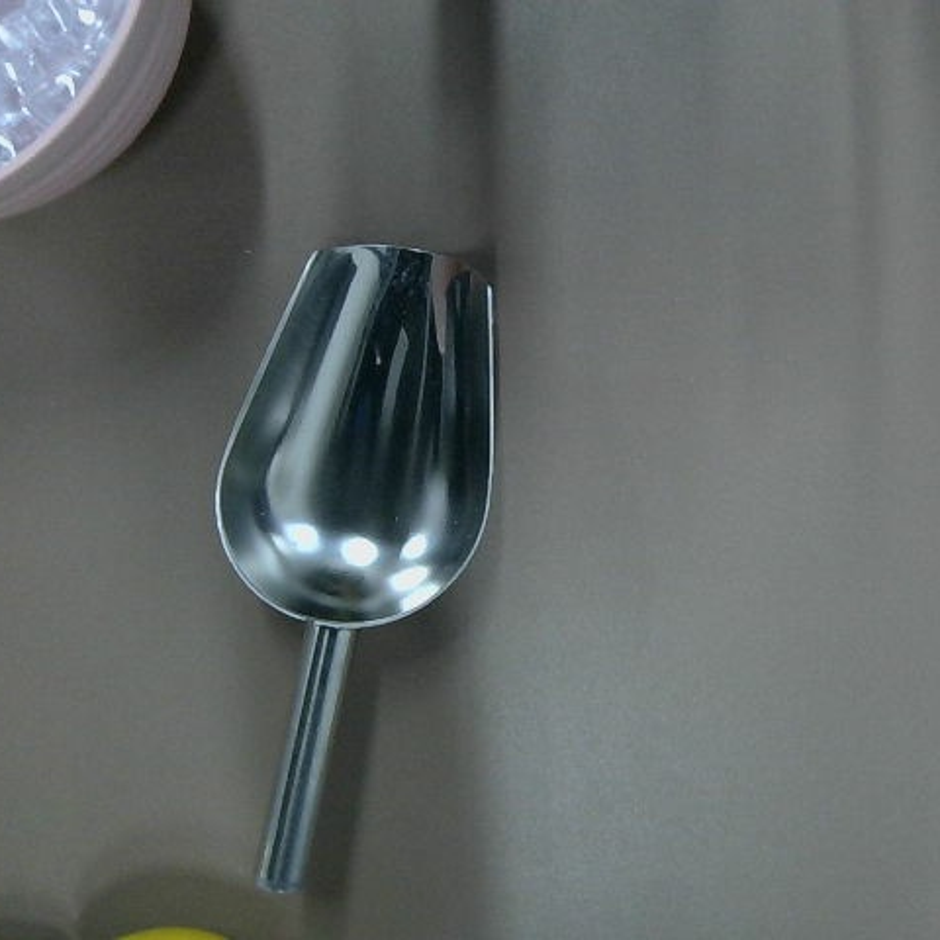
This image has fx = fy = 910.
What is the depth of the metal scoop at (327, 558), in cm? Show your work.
Actual size ≈ 8.2 cm
Edge pixels: (218, 510), (425, 602)
Size in the image = √((425 - 218)² + (602 - 510)²) = 227 px
Distance = focal length × actual size / size in the image = 910 × 8.2 / 227 = 32.9 cm
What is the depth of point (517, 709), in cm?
37.0
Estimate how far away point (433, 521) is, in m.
0.336
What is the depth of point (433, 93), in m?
0.357
